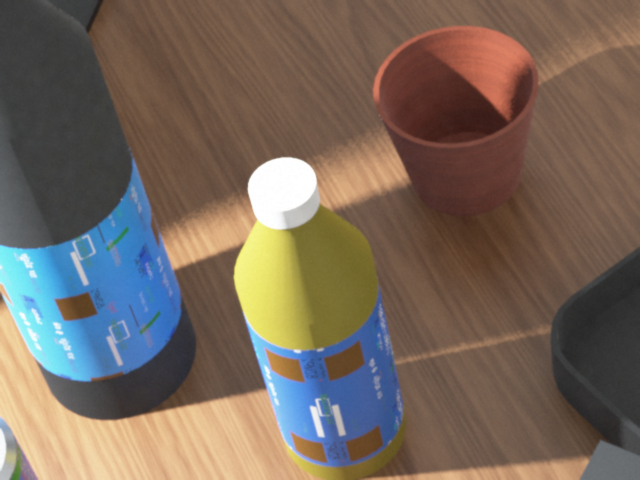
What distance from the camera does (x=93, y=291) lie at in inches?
33.61

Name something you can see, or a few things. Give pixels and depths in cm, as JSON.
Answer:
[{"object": "cup", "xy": [459, 107], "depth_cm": 101.5}]

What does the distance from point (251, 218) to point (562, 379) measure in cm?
22.3

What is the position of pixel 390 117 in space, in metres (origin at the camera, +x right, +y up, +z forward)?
(0.040, 0.070, 0.974)

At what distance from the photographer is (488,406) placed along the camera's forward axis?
0.91m

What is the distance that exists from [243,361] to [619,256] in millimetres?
218

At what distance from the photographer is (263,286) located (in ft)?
2.58

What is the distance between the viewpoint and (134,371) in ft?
3.00

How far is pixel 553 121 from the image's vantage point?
1028 millimetres

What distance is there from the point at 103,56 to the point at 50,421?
0.916 feet

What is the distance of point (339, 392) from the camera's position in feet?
2.73

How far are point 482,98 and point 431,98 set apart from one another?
30 mm

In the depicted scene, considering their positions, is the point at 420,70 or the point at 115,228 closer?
the point at 115,228

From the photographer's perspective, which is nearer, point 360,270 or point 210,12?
point 360,270

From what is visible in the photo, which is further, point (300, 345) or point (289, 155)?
point (289, 155)

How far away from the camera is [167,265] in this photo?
35.65 inches

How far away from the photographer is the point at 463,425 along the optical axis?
0.91 m

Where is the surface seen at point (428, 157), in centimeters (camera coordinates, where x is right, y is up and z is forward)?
(5.9, 4.5, 94.0)
